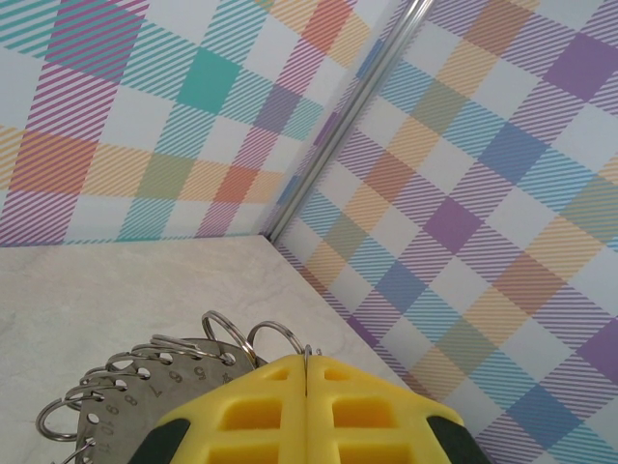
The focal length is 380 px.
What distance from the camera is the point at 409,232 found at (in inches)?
32.71

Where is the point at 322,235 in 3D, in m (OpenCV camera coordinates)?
(0.046, 0.005, 0.952)

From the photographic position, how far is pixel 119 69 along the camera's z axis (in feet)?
1.577

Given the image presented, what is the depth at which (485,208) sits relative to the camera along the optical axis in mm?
747

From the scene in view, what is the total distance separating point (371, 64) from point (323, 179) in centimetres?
28.2

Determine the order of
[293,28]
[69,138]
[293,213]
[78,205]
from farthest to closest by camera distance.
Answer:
[293,213]
[293,28]
[78,205]
[69,138]

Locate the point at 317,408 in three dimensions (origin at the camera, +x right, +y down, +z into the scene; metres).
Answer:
(0.002, 0.031, 0.066)

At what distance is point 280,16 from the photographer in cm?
59.7

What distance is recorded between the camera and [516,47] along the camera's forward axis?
0.706 m

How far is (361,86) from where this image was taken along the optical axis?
2.791ft

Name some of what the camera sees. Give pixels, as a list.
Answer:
- keyring (145, 379)

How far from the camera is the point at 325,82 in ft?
2.556

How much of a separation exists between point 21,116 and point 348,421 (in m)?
0.526

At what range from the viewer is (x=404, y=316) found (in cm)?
84.0

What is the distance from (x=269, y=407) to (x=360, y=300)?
0.847 m

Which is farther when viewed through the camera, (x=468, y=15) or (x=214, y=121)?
(x=468, y=15)

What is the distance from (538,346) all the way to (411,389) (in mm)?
272

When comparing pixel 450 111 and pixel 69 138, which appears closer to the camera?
pixel 69 138
